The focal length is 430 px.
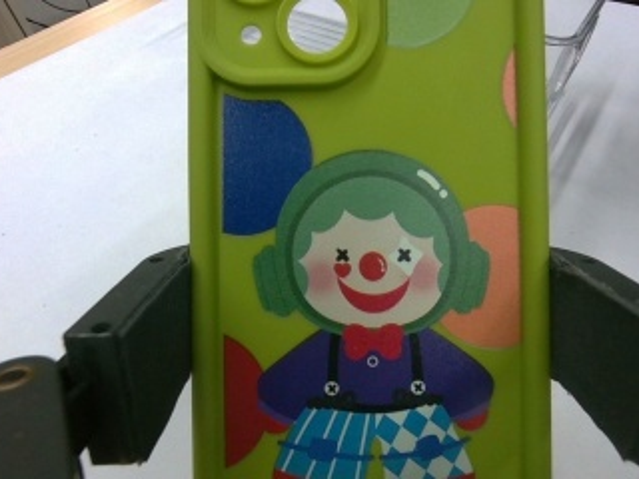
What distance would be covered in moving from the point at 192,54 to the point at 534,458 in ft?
0.321

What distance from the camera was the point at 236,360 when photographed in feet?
0.269

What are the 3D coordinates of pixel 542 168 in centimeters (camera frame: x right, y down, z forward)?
(4.0, -1.3, 7.7)

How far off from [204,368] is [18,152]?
0.271 m

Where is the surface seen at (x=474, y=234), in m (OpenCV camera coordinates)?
(0.028, -0.001, 0.079)

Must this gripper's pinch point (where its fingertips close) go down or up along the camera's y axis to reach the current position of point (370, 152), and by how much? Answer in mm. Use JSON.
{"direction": "up", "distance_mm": 22}

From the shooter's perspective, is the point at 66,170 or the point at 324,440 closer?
the point at 324,440

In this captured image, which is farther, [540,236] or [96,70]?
[96,70]

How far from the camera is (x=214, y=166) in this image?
8.0 cm

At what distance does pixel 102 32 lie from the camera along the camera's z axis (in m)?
0.377

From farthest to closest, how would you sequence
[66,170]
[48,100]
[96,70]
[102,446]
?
1. [96,70]
2. [48,100]
3. [66,170]
4. [102,446]

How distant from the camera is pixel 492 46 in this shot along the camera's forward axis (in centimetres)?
7.7

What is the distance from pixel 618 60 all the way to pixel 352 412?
363mm

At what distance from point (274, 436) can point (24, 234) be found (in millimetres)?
216

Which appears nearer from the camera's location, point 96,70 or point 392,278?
point 392,278

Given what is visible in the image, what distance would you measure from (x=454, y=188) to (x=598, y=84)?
0.298 m

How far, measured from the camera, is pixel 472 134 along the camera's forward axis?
0.078 m

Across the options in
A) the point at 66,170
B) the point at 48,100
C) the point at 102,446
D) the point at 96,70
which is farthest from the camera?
the point at 96,70

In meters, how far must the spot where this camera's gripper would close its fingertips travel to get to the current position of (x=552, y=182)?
0.183

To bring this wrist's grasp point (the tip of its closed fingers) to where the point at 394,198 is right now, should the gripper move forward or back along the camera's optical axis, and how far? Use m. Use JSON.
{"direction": "back", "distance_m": 0.034}

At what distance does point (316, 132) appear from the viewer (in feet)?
0.259

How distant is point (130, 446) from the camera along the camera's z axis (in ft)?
0.206

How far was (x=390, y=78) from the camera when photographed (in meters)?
0.078

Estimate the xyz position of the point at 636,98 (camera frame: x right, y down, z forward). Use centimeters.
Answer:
(21.6, -9.6, 28.8)

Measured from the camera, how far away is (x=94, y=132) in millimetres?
287

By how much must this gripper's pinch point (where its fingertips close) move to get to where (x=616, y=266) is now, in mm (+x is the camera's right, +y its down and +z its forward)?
(131, 7, 93)

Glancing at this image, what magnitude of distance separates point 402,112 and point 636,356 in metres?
0.053
